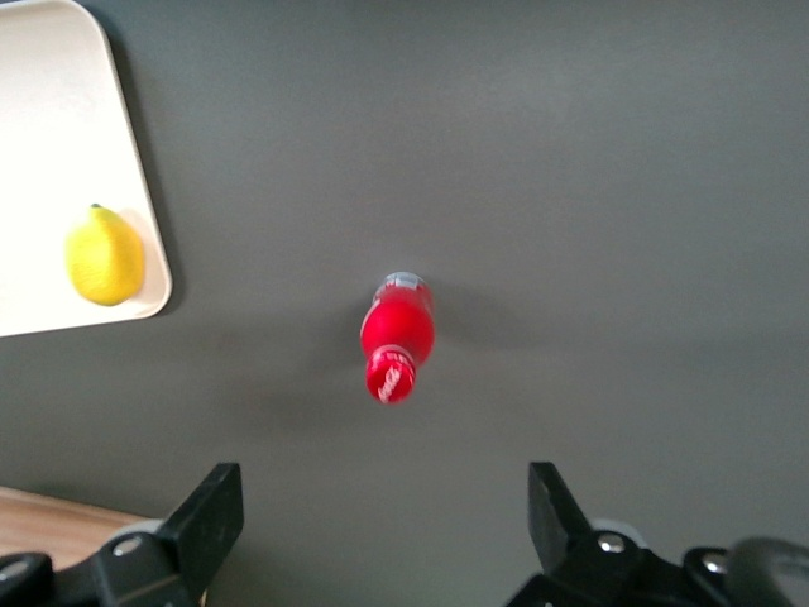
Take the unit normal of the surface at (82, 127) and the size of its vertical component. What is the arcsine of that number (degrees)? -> 89
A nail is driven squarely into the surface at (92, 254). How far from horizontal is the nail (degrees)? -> 80
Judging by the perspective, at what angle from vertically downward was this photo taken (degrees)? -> 14
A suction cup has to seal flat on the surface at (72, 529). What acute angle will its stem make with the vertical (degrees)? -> 75
